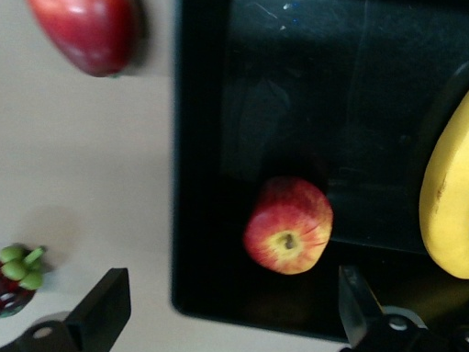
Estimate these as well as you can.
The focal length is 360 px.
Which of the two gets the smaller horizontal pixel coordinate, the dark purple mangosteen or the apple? the dark purple mangosteen
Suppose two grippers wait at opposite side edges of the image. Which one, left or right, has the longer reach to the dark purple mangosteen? right
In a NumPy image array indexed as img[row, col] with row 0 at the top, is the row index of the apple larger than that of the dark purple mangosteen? no
